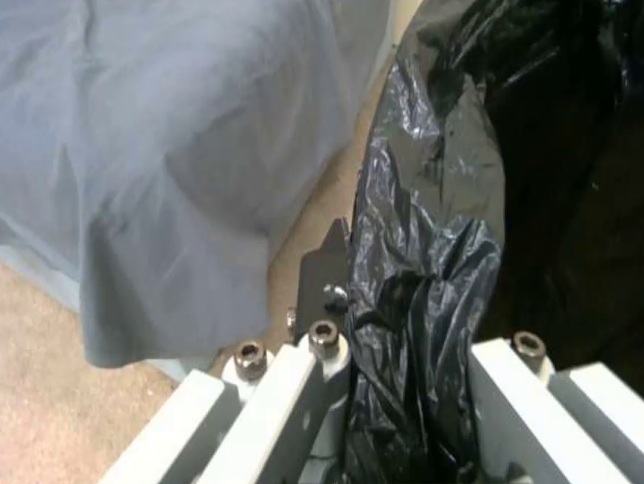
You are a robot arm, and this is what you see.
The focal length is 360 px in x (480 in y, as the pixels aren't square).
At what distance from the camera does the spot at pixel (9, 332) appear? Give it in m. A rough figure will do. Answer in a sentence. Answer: The depth of the spot at pixel (9, 332) is 0.55 meters.
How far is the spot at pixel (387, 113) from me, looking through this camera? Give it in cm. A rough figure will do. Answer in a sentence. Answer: The camera is separated from the spot at pixel (387, 113) by 13 centimeters.
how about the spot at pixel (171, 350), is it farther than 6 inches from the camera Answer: Yep.
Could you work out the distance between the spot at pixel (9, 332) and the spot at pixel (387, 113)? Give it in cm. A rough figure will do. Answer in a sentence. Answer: The distance of the spot at pixel (9, 332) from the spot at pixel (387, 113) is about 68 centimeters.
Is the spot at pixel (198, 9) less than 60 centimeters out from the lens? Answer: Yep.
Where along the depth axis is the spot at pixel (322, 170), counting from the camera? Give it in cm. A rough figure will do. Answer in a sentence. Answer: The range from the camera to the spot at pixel (322, 170) is 51 centimeters.
